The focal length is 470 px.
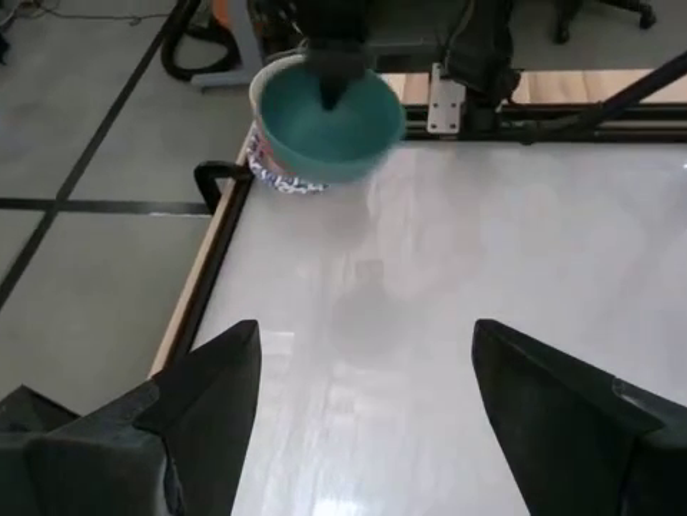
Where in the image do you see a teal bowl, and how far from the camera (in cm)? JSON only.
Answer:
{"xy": [327, 128], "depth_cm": 54.7}

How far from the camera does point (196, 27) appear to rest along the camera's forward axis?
2.839 meters

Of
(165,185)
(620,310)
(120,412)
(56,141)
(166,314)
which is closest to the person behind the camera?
(120,412)

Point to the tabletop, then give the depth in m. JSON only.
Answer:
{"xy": [507, 245], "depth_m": 0.638}

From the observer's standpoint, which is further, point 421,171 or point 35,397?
point 35,397

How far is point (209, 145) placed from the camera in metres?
2.239

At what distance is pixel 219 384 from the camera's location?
0.249 feet

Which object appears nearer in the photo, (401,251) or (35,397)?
(401,251)

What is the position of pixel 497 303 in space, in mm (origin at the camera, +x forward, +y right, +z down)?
(588, 191, 56)

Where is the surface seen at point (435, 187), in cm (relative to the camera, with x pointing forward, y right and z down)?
(72.3, 14.1, -10.9)

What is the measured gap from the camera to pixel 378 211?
27.84 inches

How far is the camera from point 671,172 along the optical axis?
26.74 inches

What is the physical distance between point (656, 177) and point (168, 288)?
157.3cm

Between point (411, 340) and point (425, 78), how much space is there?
526mm

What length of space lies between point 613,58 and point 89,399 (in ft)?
8.738

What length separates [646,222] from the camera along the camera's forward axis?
0.632 metres

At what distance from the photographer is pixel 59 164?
2317 millimetres

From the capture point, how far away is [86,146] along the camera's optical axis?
2373 millimetres

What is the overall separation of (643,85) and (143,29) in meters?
3.253
